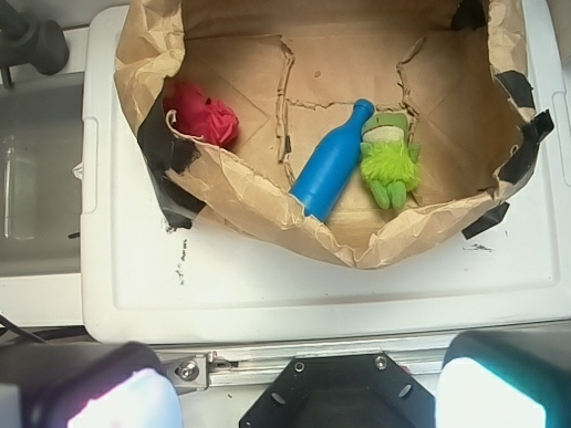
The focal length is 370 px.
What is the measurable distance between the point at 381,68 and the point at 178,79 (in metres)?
0.173

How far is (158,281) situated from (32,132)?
188 millimetres

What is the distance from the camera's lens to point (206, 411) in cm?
27.5

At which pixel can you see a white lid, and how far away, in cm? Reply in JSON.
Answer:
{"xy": [323, 286], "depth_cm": 28.4}

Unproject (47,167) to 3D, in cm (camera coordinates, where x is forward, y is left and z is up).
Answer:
(32.3, 21.3, 4.2)

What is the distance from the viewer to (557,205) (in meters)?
0.284

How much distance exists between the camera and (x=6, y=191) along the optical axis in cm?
32.3

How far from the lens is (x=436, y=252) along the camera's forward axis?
28.4cm

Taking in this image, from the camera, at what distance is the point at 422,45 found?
308 mm

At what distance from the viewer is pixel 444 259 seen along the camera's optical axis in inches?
11.13

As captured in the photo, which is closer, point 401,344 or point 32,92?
point 401,344

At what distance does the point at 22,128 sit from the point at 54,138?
37 mm

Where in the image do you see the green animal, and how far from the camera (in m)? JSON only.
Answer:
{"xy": [390, 160], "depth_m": 0.267}

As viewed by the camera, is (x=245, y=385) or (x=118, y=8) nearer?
(x=245, y=385)

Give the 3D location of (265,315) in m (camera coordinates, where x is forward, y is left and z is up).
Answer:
(0.283, 0.016, -0.079)

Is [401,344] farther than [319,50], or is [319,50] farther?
[319,50]

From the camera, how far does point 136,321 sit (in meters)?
0.289

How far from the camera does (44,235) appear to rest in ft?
1.025

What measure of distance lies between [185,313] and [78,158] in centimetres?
16.8
